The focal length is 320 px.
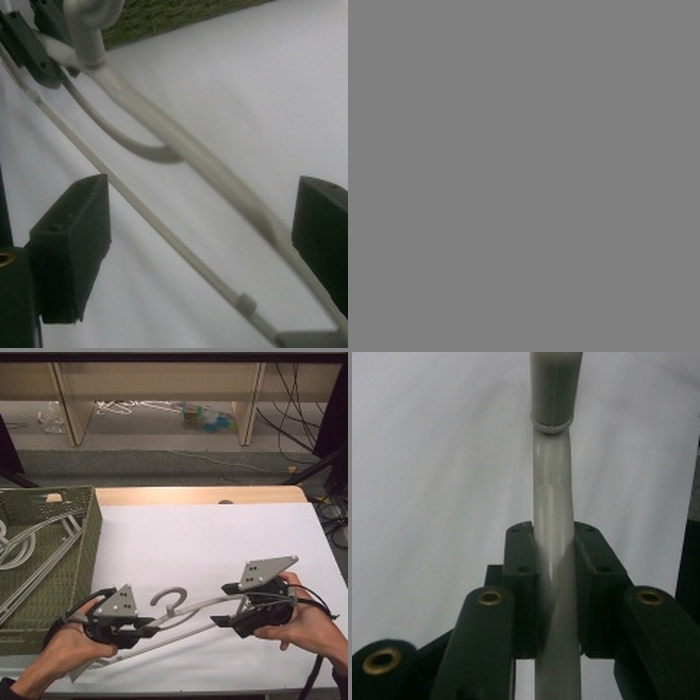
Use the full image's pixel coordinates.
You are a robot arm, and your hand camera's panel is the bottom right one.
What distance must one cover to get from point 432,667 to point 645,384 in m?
0.358

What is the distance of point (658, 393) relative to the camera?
0.329 m

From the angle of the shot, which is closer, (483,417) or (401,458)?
(401,458)

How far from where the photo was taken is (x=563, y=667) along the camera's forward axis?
8.4 cm

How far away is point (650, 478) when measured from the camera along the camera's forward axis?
0.884 ft

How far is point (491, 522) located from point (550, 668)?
16.4cm

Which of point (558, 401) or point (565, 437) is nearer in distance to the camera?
point (558, 401)

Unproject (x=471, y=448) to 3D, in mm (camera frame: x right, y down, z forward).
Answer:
(-48, -68, 277)

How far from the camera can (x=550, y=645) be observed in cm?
8.6

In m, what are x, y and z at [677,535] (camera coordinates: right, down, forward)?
(0.117, 0.007, 0.242)

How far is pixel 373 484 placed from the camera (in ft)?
0.827

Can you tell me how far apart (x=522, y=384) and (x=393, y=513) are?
0.187 metres

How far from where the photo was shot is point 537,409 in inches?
4.46

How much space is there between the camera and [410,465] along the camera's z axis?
0.264 meters

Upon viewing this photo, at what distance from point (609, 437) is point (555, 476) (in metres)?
0.200

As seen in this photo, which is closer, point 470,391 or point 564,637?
point 564,637

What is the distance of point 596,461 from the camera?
0.276 m

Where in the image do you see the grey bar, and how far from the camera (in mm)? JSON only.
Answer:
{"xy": [552, 483], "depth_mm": 113}
